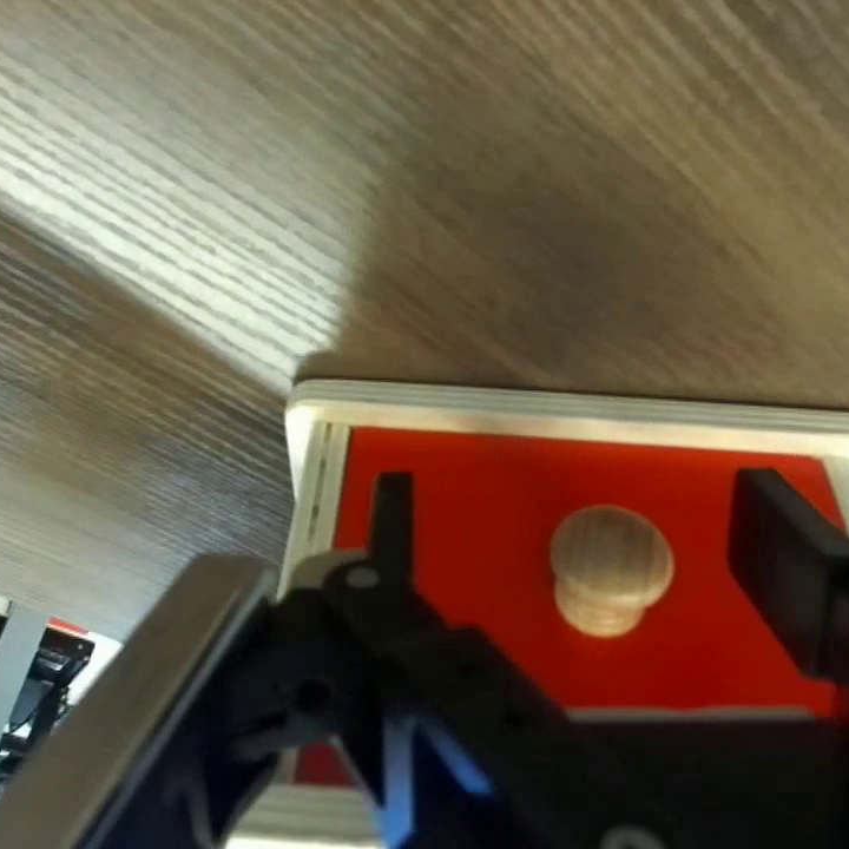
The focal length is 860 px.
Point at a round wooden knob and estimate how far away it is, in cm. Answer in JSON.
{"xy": [611, 564], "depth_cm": 17.5}
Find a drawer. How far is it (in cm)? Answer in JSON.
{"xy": [508, 531], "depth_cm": 20.0}
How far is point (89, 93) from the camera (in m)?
0.173
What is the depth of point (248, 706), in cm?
11.3
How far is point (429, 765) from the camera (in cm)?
9.9
